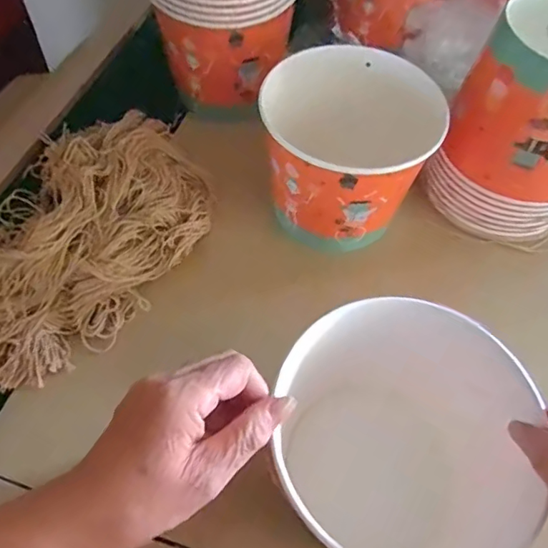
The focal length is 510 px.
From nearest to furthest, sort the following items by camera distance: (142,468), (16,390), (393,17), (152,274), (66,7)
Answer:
(142,468), (16,390), (152,274), (393,17), (66,7)

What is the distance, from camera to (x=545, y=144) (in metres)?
0.442

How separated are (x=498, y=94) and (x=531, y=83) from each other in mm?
31

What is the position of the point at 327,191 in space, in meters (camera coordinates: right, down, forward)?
(0.046, -0.072, 0.444)

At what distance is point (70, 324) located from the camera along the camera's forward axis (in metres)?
0.449

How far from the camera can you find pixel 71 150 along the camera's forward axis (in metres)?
0.506

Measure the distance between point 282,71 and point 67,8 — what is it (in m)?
0.970

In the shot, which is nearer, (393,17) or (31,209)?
(31,209)

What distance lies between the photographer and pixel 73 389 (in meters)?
0.439

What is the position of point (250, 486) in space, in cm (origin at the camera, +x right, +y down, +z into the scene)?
(-1.9, 16.5, 39.7)

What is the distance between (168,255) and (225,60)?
0.218 meters

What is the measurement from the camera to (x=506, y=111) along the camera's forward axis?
446 mm

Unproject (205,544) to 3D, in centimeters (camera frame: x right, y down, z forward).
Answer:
(-5.1, 20.2, 38.3)

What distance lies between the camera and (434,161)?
52.5 cm

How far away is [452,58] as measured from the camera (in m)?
0.651

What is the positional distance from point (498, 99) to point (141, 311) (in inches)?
14.53

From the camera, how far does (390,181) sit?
0.431m

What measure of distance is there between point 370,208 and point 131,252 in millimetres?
224

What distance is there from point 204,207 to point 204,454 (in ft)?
1.006

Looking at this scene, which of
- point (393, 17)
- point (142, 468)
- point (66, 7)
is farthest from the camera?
point (66, 7)

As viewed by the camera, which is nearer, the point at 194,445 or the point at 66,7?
the point at 194,445

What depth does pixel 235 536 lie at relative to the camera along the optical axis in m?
0.386

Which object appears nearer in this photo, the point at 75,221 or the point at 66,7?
the point at 75,221
